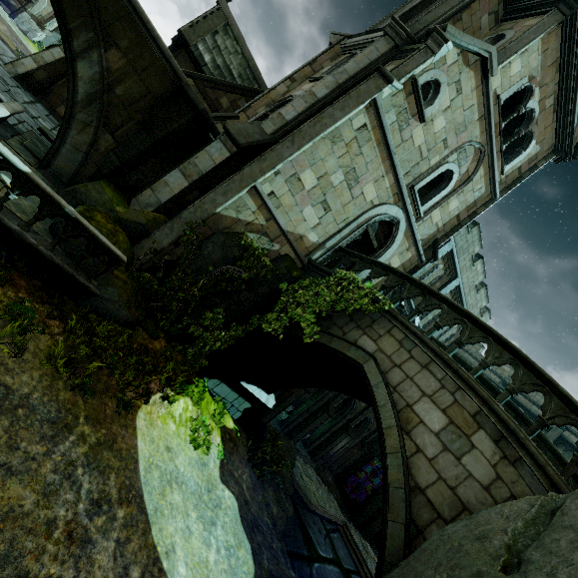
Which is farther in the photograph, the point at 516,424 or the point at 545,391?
the point at 545,391

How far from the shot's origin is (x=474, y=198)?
13.8 metres

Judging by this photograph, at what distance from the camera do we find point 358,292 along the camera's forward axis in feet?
29.3

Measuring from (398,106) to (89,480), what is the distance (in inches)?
492

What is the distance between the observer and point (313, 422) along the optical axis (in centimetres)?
1835

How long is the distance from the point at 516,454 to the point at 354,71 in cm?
1201

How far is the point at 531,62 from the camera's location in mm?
11470

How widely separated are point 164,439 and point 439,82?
13.5m

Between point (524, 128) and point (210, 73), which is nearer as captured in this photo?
point (524, 128)

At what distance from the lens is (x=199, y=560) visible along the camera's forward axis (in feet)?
22.8

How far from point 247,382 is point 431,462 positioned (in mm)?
7250

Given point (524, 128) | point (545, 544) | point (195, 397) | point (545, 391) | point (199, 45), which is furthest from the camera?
point (199, 45)

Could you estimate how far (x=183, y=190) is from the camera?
1023 cm

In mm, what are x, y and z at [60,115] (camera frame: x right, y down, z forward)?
(-10532, -8054, 14677)

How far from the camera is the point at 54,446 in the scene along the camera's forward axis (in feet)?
17.7

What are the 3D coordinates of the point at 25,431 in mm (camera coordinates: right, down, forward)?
(-4096, 2209, 5136)

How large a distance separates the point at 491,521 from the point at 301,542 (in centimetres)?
1152

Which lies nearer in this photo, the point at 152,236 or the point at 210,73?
the point at 152,236

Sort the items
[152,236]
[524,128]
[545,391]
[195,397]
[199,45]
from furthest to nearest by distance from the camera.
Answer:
[199,45] > [524,128] > [195,397] > [152,236] > [545,391]

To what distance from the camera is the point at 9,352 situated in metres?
5.63

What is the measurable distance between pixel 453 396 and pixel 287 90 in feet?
45.0

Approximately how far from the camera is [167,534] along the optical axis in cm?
644

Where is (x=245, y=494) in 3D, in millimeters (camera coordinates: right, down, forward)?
(-1411, 6670, 10676)
